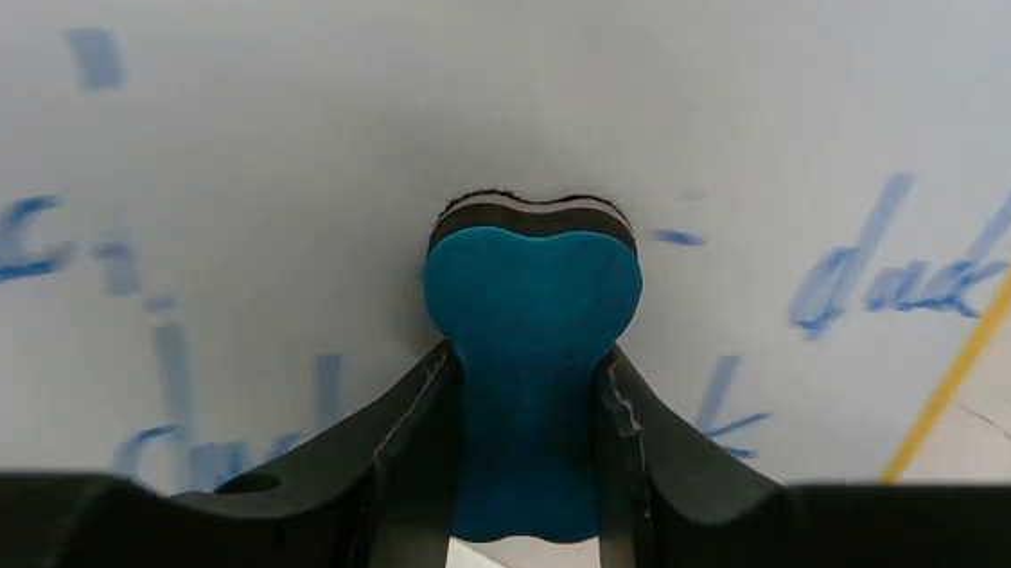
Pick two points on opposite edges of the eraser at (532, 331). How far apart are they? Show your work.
True span: about 6.5 cm
Edges: (532, 202), (532, 536)
Span in the image = 536 - 202 = 334 px
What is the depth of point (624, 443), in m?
0.093
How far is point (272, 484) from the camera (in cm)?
7.5
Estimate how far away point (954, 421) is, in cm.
28.7
